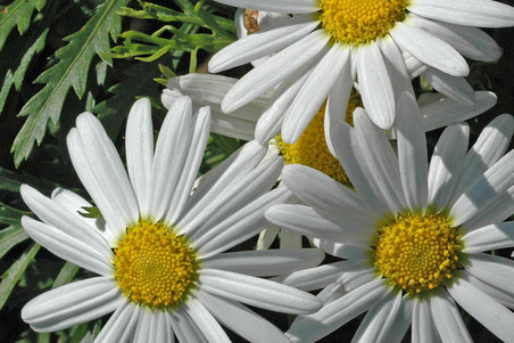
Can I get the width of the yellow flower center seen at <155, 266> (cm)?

1.3 centimetres

